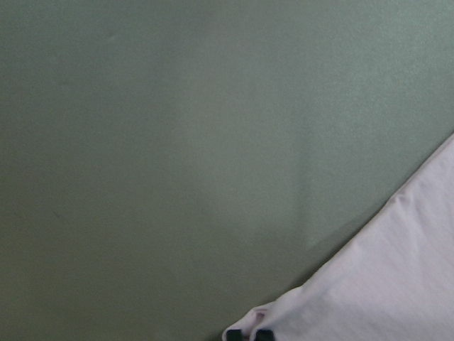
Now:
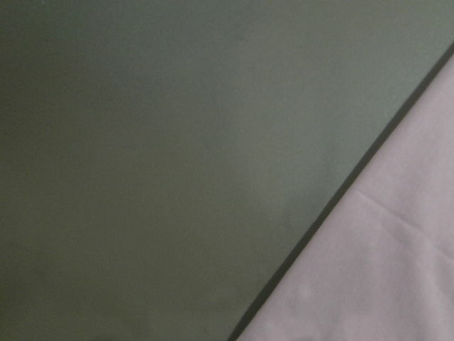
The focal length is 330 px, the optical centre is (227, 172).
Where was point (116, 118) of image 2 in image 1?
out of view
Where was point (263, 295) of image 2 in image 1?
out of view
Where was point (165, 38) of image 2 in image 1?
out of view
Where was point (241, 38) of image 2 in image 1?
[64, 83]
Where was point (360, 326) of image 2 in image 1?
out of view
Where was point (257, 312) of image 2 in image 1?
out of view
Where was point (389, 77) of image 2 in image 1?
[236, 79]
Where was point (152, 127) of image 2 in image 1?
out of view
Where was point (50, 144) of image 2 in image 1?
out of view
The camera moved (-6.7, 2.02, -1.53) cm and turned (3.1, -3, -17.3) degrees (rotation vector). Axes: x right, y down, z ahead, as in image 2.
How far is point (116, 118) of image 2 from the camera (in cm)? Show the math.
Match in image 1: out of view, so can't triangulate
Depth ≈ 18.2 cm
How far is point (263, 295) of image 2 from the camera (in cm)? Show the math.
Match in image 1: out of view, so can't triangulate
Depth ≈ 17.1 cm
